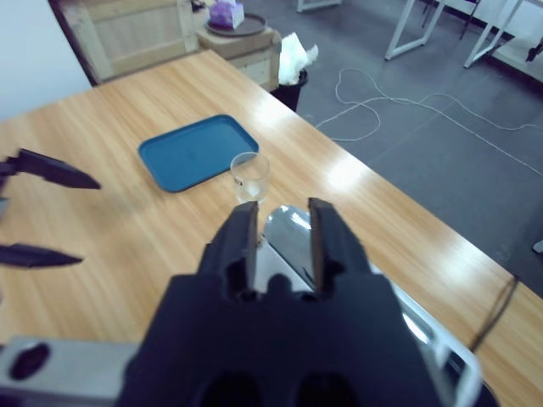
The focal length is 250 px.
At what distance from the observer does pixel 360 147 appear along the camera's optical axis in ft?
5.713

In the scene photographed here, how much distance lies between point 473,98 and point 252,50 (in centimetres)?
213.0

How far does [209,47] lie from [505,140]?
7.302 ft

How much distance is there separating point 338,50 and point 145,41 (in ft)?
7.139

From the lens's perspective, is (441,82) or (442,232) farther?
(441,82)

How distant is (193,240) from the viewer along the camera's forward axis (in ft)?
1.476

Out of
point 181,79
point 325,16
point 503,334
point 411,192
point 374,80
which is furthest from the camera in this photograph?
point 325,16

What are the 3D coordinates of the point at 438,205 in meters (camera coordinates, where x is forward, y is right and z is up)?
(1.511, 0.958, 0.059)

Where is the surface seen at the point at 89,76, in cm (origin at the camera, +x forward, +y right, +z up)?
(82.9, -63.3, 46.5)

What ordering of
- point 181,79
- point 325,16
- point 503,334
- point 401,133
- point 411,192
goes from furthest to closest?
point 325,16, point 401,133, point 411,192, point 181,79, point 503,334

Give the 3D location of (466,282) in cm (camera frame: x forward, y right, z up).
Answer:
(45.0, 33.7, -12.1)

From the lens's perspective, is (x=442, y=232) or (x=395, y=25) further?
(x=395, y=25)

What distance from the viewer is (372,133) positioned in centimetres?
183.4

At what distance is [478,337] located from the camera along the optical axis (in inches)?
15.78

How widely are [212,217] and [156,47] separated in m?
0.836

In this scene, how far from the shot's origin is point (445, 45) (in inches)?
108.80

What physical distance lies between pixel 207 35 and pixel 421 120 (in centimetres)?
167.0

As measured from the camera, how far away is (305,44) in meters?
2.499

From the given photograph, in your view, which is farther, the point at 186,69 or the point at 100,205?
the point at 186,69

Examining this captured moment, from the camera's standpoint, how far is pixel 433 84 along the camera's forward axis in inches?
89.90

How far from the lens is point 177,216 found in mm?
472

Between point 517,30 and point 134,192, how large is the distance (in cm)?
446.8

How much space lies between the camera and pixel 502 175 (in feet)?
5.569
